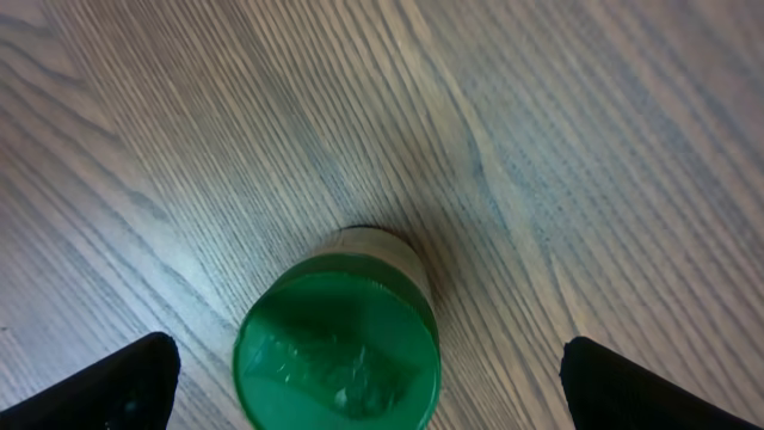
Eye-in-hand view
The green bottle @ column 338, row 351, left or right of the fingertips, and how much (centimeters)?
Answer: To line the gripper up with the green bottle @ column 338, row 351, it needs to move 1.2 cm left.
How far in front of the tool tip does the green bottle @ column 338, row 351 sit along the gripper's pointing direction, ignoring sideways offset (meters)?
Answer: Projected onto the approach axis, the distance from the fingertips to the green bottle @ column 338, row 351 comes to 0.015 m.
